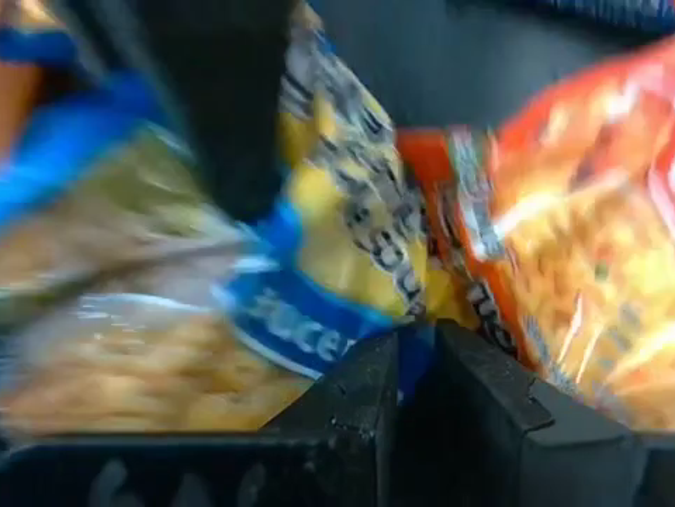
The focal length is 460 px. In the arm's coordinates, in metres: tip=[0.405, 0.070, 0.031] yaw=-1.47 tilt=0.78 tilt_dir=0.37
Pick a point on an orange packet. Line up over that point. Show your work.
Orange packet: pixel (651, 241)
Going straight down, the gripper lands at: (415, 337)
Gap right in the picture ≈ 0.053 m
Gap up in the picture ≈ 0.015 m
Picture right, in the arm's axes = (cos(yaw), sin(yaw)) = (cos(-1.47), sin(-1.47)) = (0.101, -0.995)
Picture up, in the arm's axes = (-sin(yaw), cos(yaw)) = (0.995, 0.101)
Move = gap right × picture right + gap up × picture up = 0.053 × (0.101, -0.995) + 0.015 × (0.995, 0.101) = (0.020, -0.051) m
Target = tip + move = (0.405, 0.070) + (0.020, -0.051) = (0.425, 0.019) m
Length of the move = √(0.020² + (-0.051)²) = 0.055 m
Lined up already (within 0.02 m)? 0.055 ≥ 0.02, so no
